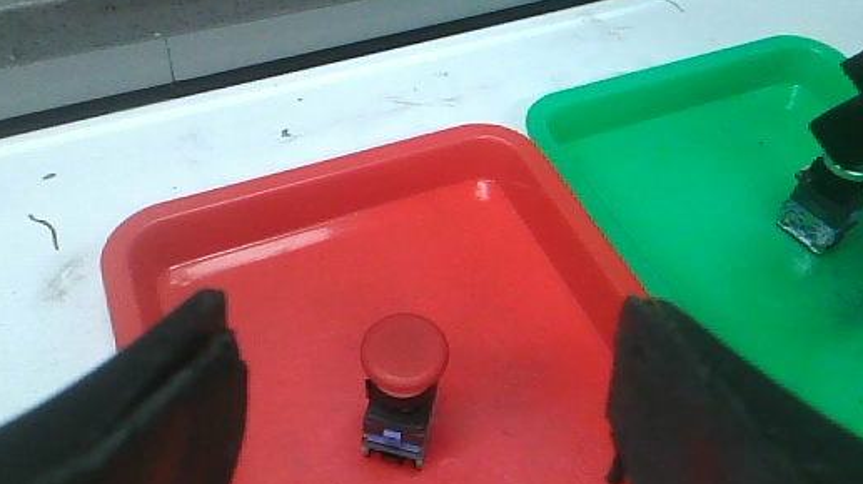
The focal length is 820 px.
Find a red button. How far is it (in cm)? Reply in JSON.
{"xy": [406, 349], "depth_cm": 34.9}
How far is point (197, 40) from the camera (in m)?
0.55
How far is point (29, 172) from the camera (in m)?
0.51
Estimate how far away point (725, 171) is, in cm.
54.8
